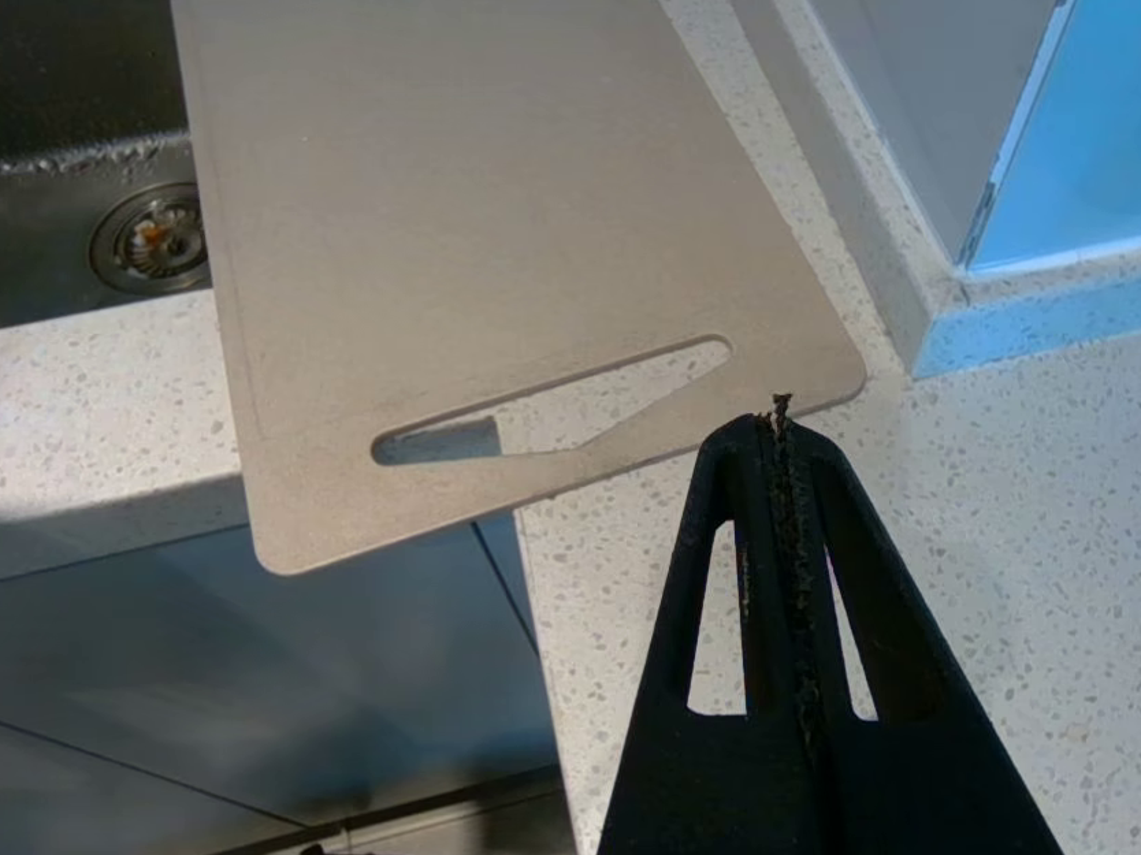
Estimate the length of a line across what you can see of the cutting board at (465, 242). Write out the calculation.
True span ≈ 25.4 cm
Endpoints: (215, 282), (768, 194)
Apparent span = √((768 − 215)² + (282 − 194)²) = 560 px
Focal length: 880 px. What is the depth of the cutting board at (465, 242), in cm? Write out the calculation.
Distance = focal length × true span ÷ apparent span = 880 × 25.4 ÷ 560 = 39.9 cm
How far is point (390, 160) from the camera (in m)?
0.423
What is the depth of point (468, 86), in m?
0.447
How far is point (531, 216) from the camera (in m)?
0.405
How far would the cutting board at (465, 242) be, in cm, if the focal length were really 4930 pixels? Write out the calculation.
Distance = focal length × true span ÷ apparent span = 4930 × 25.4 ÷ 560 = 223.6 cm
